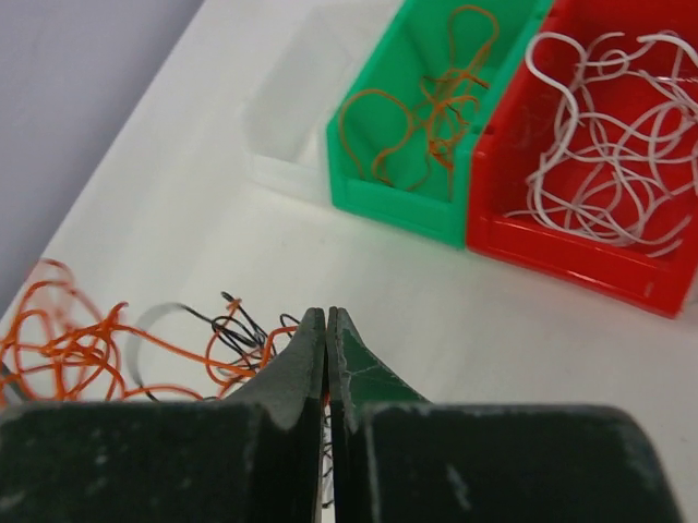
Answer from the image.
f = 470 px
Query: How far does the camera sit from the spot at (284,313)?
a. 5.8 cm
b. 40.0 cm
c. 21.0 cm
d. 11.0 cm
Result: b. 40.0 cm
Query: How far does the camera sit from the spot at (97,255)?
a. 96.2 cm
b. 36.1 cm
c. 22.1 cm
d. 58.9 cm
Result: d. 58.9 cm
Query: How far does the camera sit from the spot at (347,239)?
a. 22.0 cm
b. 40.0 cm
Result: b. 40.0 cm
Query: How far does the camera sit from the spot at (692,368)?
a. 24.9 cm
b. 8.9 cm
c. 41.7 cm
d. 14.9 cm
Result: a. 24.9 cm
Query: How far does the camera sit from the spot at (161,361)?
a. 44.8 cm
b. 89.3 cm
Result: a. 44.8 cm
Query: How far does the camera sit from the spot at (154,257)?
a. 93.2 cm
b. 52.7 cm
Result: b. 52.7 cm
